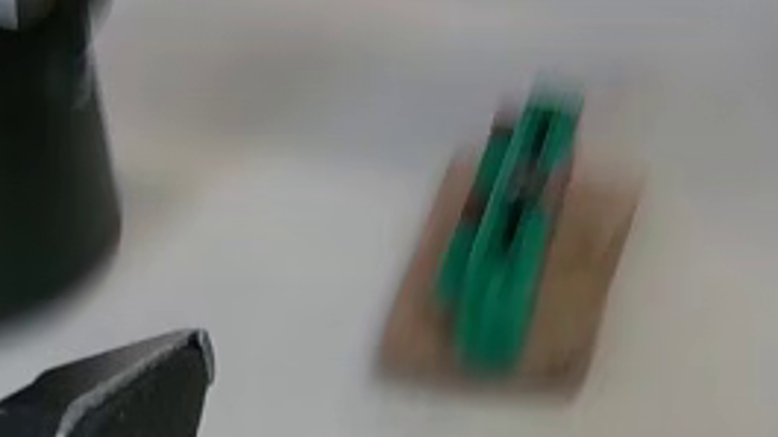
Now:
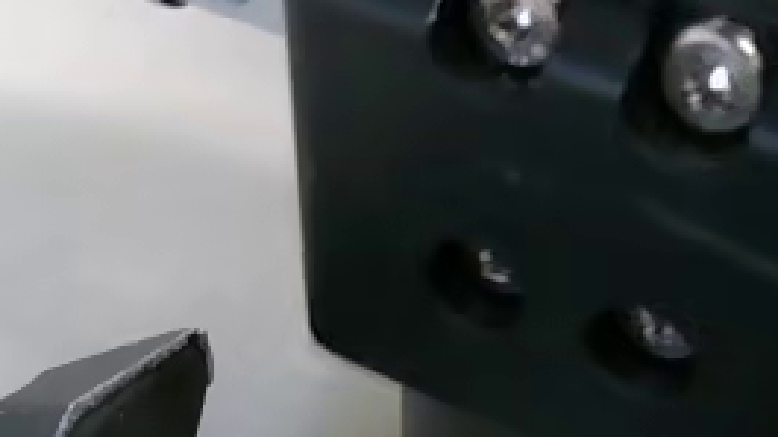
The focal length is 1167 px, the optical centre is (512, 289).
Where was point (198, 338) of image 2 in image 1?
on the gripper
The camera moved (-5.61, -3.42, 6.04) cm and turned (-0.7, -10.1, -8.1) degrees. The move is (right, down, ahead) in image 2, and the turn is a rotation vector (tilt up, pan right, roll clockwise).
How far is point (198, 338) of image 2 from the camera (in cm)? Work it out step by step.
Same point in image 1: it moves with the camera, so can't triangulate
Depth by eye ≈ 8.5 cm
